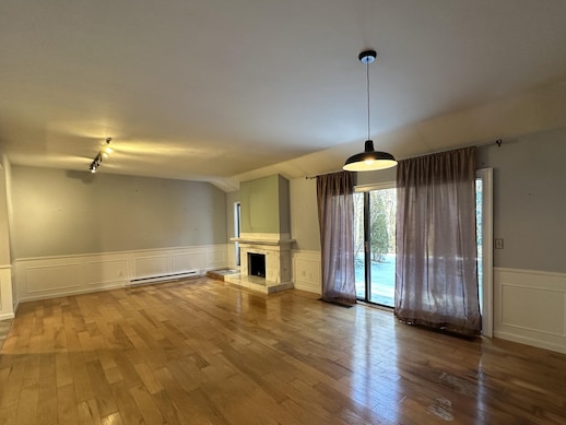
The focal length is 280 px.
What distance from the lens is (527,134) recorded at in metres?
3.02

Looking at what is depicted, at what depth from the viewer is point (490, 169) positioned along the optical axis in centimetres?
326

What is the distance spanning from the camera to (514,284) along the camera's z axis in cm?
307

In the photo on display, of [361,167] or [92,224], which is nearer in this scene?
[361,167]

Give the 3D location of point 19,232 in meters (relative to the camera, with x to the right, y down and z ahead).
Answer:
(-5.14, 0.43, 5.78)

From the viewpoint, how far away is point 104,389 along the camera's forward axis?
2512mm

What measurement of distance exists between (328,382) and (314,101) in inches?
108

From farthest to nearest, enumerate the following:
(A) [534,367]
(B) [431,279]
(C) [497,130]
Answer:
(B) [431,279] → (C) [497,130] → (A) [534,367]

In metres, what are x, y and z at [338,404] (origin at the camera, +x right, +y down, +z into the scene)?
(0.46, 1.57, 2.10)

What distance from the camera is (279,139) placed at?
418 centimetres

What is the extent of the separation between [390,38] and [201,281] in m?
6.67

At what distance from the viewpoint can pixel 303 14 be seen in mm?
1702

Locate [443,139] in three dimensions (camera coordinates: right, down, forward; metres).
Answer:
(2.11, -0.94, 3.54)

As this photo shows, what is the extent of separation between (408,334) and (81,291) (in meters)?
6.74

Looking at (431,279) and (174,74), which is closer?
(174,74)

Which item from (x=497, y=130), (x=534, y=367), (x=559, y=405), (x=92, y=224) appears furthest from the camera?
(x=92, y=224)

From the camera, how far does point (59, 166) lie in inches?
238

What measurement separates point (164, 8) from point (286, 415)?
9.23 feet

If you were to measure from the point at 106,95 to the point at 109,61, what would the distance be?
67 cm

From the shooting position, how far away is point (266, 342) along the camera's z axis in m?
3.34

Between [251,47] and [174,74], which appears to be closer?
[251,47]

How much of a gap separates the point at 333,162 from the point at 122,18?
379cm

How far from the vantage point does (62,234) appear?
20.4 ft
